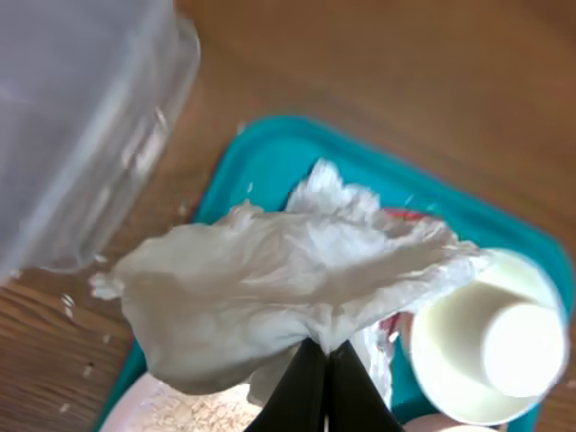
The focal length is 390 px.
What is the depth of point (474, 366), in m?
0.23
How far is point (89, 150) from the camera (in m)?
0.17
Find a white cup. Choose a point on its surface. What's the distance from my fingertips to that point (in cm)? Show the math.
Where the fingertips would meet: pixel (323, 355), depth ≈ 9.5 cm
White cup: pixel (490, 342), depth ≈ 22.3 cm
Forward = object depth − fingertip depth = 22.3 − 9.5 = 12.8 cm
Right of the fingertips ≈ 9.4 cm
Down from the fingertips ≈ 3.8 cm
Total distance = √(forward² + right² + down²) = √(12.8² + 9.4² + 3.8²) = 16.3 cm
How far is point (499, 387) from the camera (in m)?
0.23
